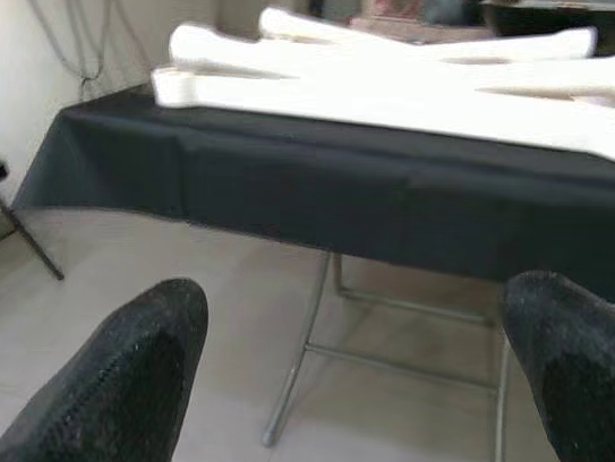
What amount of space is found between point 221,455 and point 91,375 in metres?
0.914

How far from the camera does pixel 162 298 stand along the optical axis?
84 mm

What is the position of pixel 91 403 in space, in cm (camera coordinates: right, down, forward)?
(-2.9, 2.3, 6.3)

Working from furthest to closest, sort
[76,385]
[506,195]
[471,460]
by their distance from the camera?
[471,460]
[506,195]
[76,385]

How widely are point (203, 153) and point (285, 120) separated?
3.74 inches

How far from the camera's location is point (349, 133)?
0.459 meters

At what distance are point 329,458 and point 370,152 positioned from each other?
0.676 metres

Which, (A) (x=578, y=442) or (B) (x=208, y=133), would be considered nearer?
(A) (x=578, y=442)

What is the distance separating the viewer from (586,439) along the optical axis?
0.238ft

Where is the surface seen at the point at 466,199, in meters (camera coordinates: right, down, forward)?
(0.143, -0.028, 0.410)

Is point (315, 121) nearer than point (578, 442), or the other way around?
point (578, 442)

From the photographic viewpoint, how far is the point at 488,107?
44.8 cm

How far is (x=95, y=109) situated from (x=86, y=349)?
51.1 cm

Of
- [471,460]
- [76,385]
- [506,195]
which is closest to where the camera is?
[76,385]

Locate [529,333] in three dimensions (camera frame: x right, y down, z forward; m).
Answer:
(0.042, 0.019, 0.086)

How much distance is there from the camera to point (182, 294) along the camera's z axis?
0.088 m

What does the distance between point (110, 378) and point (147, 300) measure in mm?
18

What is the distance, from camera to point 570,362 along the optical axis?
0.075 meters

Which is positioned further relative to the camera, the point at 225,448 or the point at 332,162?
the point at 225,448

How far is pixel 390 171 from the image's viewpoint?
42.0 centimetres

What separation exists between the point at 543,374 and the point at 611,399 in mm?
15

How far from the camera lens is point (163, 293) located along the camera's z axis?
8.6cm

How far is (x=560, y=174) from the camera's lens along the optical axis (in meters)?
0.396
